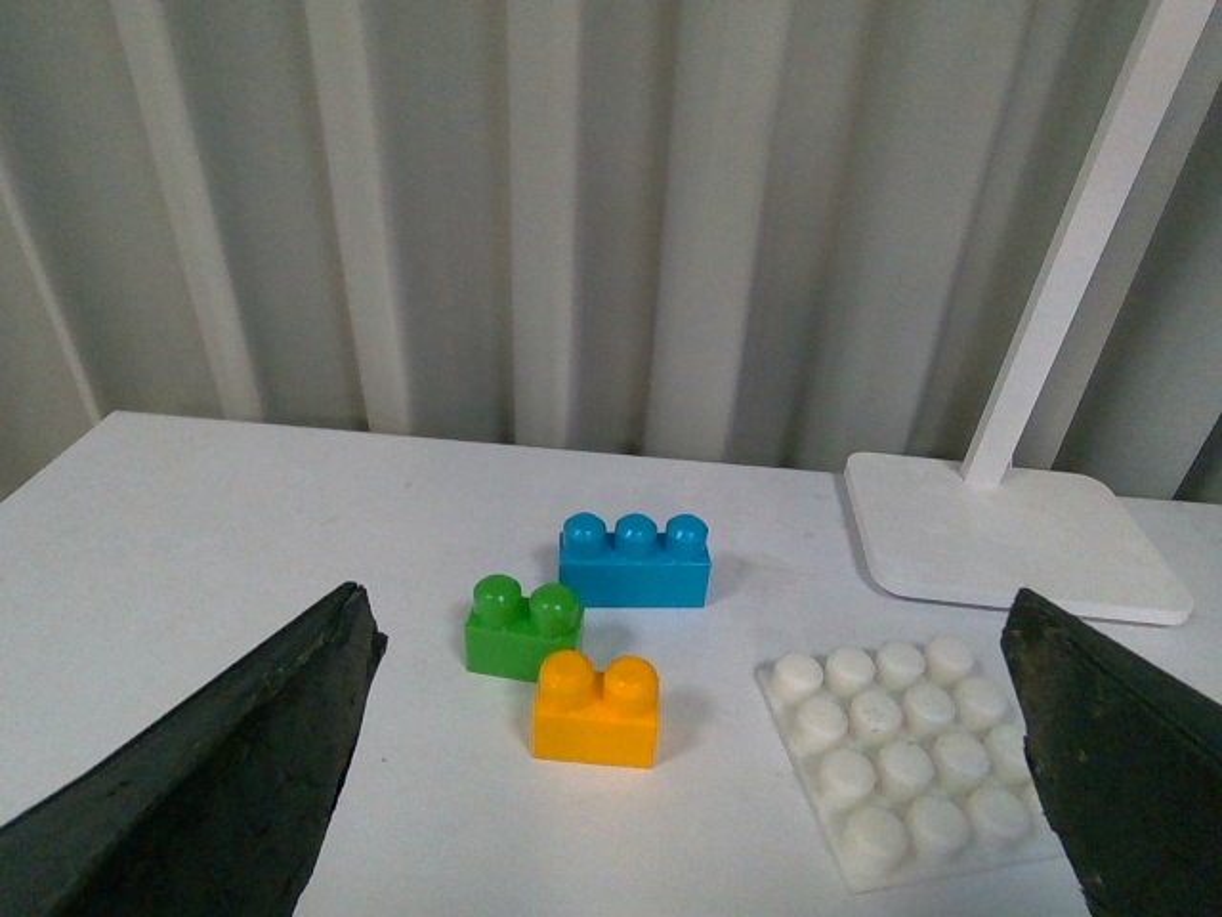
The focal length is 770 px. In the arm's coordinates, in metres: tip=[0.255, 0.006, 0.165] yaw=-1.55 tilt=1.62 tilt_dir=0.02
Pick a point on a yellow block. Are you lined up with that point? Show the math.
Yellow block: pixel (596, 717)
Spot straight below the gripper: below the image
Gap right in the image ≈ -0.010 m
Gap up in the image ≈ 0.202 m
Image right, in the arm's axes = (cos(yaw), sin(yaw)) = (cos(-1.55), sin(-1.55)) = (0.021, -1.000)
Image up, in the arm's axes = (-sin(yaw), cos(yaw)) = (1.000, 0.021)
Move = gap right × image right + gap up × image up = -0.010 × (0.021, -1.000) + 0.202 × (1.000, 0.021) = (0.202, 0.014) m
Goal = tip + move = (0.255, 0.006) + (0.202, 0.014) = (0.457, 0.020) m
Distance to move = √(0.202² + 0.014²) = 0.202 m
Lined up (within 0.02 m)? 0.202 ≥ 0.02, so no
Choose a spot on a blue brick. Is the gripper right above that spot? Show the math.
Blue brick: pixel (634, 564)
Spot straight below the gripper: below the image
Gap right in the image ≈ 0.014 m
Gap up in the image ≈ 0.320 m
Image right, in the arm's axes = (cos(yaw), sin(yaw)) = (cos(-1.55), sin(-1.55)) = (0.021, -1.000)
Image up, in the arm's axes = (-sin(yaw), cos(yaw)) = (1.000, 0.021)
Move = gap right × image right + gap up × image up = 0.014 × (0.021, -1.000) + 0.320 × (1.000, 0.021) = (0.320, -0.007) m
Goal = tip + move = (0.255, 0.006) + (0.320, -0.007) = (0.575, -0.001) m
Distance to move = √(0.320² + (-0.007)²) = 0.320 m
Lined up (within 0.02 m)? 0.320 ≥ 0.02, so no
